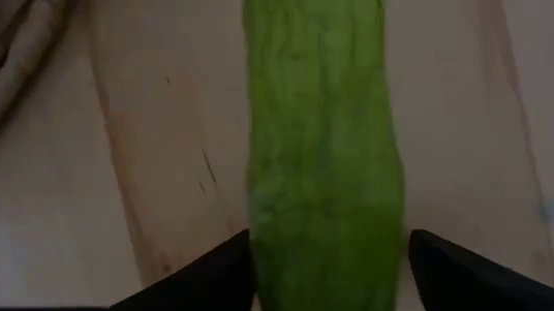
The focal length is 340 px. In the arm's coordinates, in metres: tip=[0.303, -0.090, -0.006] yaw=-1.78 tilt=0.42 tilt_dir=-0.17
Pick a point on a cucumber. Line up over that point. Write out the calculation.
Cucumber: pixel (325, 181)
Where the gripper would land: (341, 248)
Offset right in the image: about -0.005 m
Offset up in the image: about 0.020 m
Image right, in the arm's axes = (cos(yaw), sin(yaw)) = (cos(-1.78), sin(-1.78)) = (-0.208, -0.978)
Image up, in the arm's axes = (-sin(yaw), cos(yaw)) = (0.978, -0.208)
Move = offset right * image right + offset up * image up = -0.005 * (-0.208, -0.978) + 0.020 * (0.978, -0.208) = (0.021, 0.001) m
Goal = tip + move = (0.303, -0.090) + (0.021, 0.001) = (0.324, -0.089) m
Length of the move = sqrt(0.021^2 + 0.001^2) = 0.021 m
Lined up before the move (within 0.02 m)? 0.021 >= 0.02, so no
